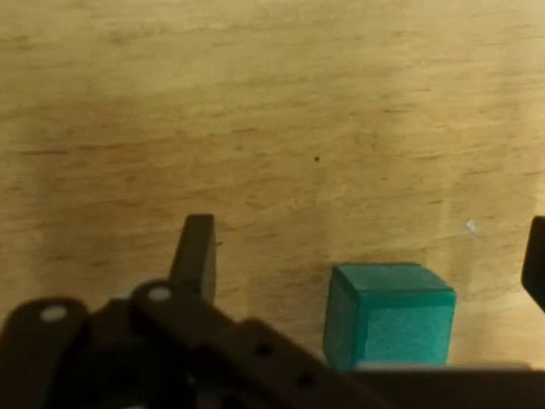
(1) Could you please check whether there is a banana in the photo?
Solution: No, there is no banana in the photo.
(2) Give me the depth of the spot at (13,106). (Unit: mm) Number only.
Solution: 154
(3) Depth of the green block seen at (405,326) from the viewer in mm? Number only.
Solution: 176
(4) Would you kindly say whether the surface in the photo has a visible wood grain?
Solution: Yes, the surface shows a visible wood grain.
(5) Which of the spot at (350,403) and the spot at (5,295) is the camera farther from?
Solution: spot at (5,295)
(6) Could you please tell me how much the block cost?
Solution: Sorry, I can't tell its price.
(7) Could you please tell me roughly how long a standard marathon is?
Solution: About 42.2 kilometres.
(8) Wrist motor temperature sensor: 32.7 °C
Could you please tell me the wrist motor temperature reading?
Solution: The wrist motor temperature reading is 32.7 °C.
